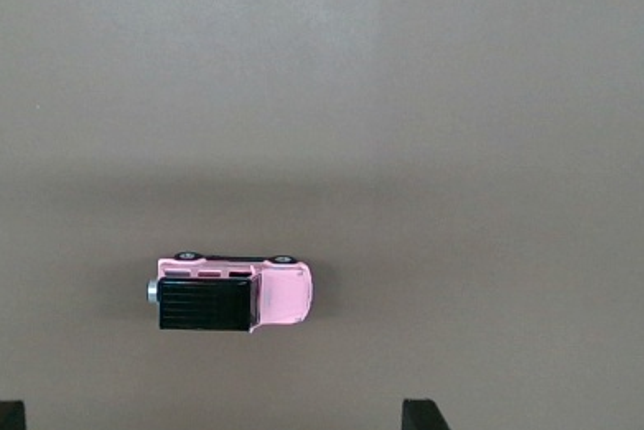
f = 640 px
Q1. Please work out how wide the toy located at (201, 292) is.
A1. About 5.8 cm, judging by the image.

Q2. Say the depth of the toy located at (201, 292).
A2. Estimated at 48.5 cm.

Q3. I'd like the real length of the toy located at (201, 292), please.
A3. I'd guess 12.7 cm.

